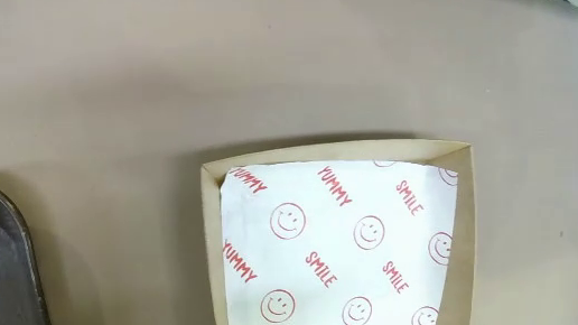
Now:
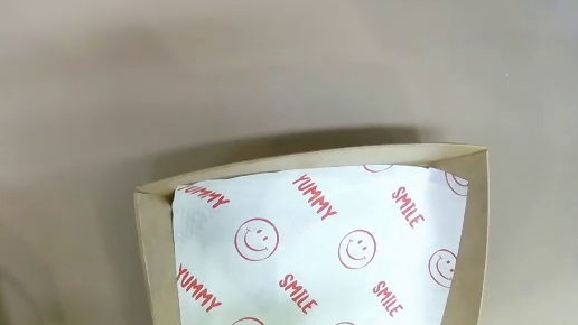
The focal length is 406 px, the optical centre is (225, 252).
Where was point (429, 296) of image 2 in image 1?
[430, 275]
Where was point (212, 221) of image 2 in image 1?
[252, 204]
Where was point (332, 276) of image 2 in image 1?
[348, 254]
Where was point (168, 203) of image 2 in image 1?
[218, 186]
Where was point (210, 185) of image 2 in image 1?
[254, 170]
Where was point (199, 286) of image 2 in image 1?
[240, 259]
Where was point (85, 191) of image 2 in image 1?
[148, 175]
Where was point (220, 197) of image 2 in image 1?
[259, 183]
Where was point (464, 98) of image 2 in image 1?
[452, 109]
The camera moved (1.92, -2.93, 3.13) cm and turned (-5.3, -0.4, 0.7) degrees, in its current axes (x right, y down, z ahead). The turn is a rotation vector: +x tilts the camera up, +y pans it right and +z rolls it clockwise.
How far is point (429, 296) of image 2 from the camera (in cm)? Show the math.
Match in image 1: (430, 275)
Lens distortion: too large to triangulate
Estimated depth ≈ 18.1 cm
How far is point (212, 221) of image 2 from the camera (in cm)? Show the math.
Match in image 1: (252, 204)
Lens distortion: small
Corrected for the turn = (252, 204) rotated by (5.3, 0.4, -0.7) degrees = (254, 165)
Disparity in y = 165 - 221 = -56 px
Pixels from centre = 165 - 252 = -87 px
Depth = (focal length · move down - pixels from centre · move ahead) / disparity = (406 · (-2.93) - (-87) · 3.13) / (-56) = (-1189.58 - (-272.31)) / (-56) = -917.27 / (-56) = 16.4 cm
